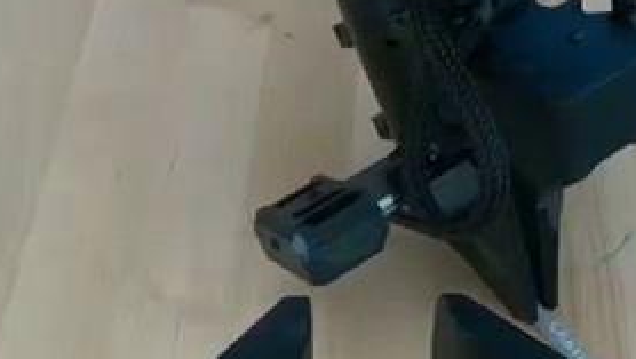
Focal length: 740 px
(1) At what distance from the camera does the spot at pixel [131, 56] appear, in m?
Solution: About 0.380 metres.
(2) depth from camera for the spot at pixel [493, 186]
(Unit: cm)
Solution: About 26.1 centimetres.
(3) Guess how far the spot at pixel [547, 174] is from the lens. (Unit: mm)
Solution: About 250 millimetres.
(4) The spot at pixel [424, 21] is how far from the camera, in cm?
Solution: About 24.7 centimetres.
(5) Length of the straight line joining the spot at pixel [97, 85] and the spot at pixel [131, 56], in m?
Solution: About 0.024 metres.
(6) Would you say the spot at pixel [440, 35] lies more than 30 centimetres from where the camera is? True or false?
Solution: False.
